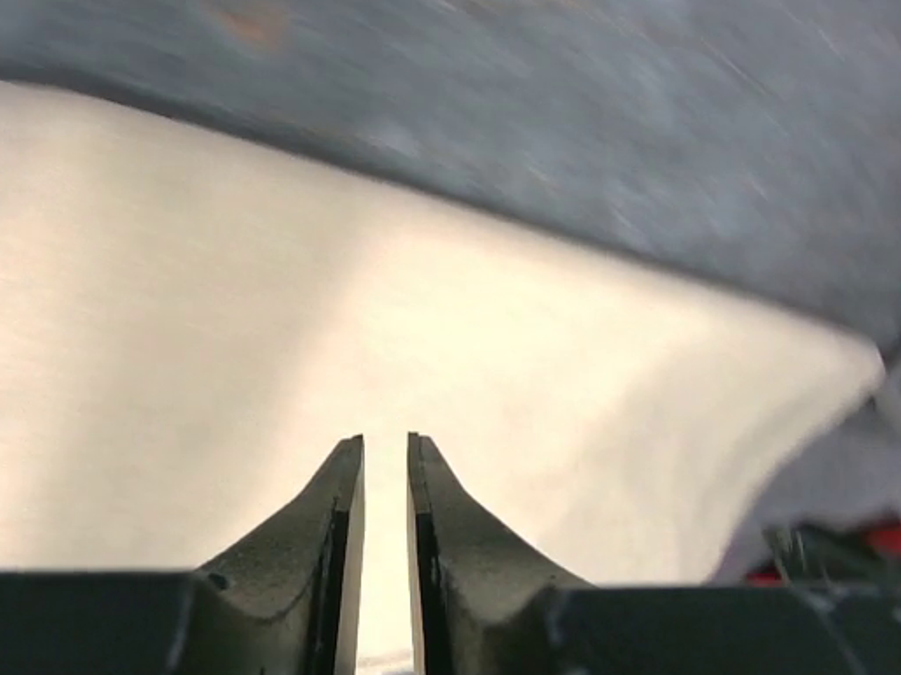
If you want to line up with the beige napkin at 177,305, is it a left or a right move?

Left.

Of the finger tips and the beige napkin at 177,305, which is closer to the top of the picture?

The beige napkin at 177,305.

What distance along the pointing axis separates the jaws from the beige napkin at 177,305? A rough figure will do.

7 centimetres.

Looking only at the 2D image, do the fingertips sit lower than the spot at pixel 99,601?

No.

